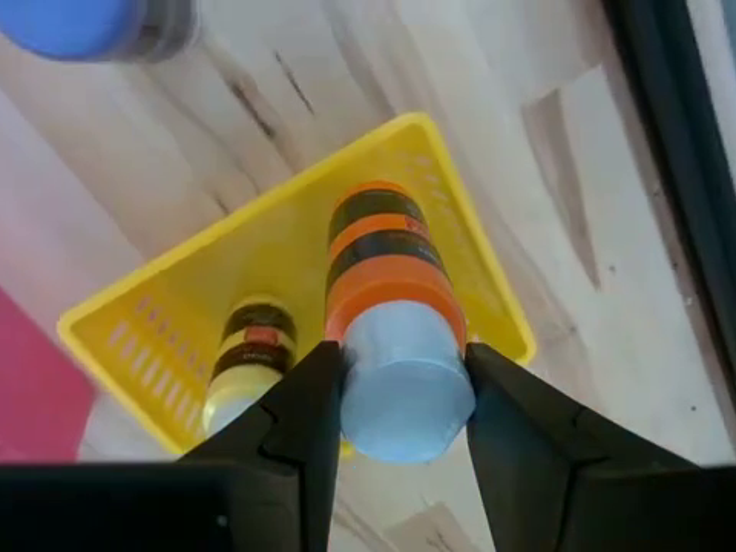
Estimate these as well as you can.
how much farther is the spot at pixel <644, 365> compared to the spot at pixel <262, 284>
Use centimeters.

4.9

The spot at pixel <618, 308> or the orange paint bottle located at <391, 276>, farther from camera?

spot at pixel <618, 308>

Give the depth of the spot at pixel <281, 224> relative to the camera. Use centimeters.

22.5

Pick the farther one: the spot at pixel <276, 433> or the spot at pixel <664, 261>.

spot at pixel <664, 261>

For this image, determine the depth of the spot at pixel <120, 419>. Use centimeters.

26.0

